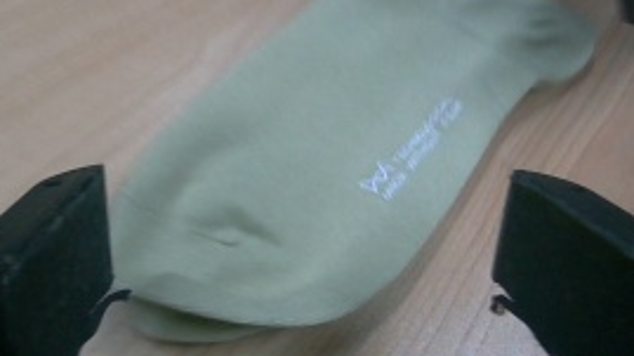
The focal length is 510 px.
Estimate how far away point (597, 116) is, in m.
0.178
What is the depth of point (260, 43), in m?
0.182
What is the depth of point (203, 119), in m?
0.163
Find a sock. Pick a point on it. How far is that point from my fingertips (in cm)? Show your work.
Where the fingertips would meet: at (300, 215), depth ≈ 11.4 cm
Sock: at (288, 192), depth ≈ 15.3 cm
Forward = object depth - fingertip depth = 15.3 - 11.4 = 3.9 cm
Right of the fingertips ≈ 0.0 cm
Down from the fingertips ≈ -0.4 cm
Straight-line distance = √(forward² + right² + down²) = √(3.9² + 0.0² + (-0.4)²) = 3.9 cm
